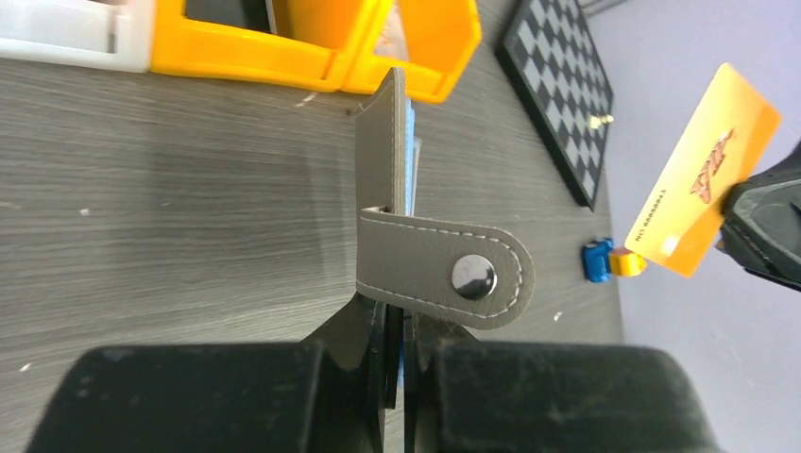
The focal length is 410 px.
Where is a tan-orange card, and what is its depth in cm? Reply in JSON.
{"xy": [732, 125], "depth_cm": 17.9}
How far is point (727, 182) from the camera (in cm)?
18.8
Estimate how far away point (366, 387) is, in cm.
7.4
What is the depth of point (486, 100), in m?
0.486
